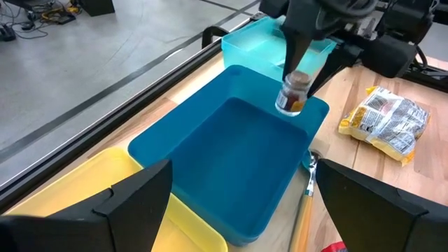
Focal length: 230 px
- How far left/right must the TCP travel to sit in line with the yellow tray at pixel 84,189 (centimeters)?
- Left 17.7 cm.
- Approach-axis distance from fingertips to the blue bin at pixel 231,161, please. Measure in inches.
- 8.5 in.
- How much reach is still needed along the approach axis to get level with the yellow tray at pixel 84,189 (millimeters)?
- 128 mm.
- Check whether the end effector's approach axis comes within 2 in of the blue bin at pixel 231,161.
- No.
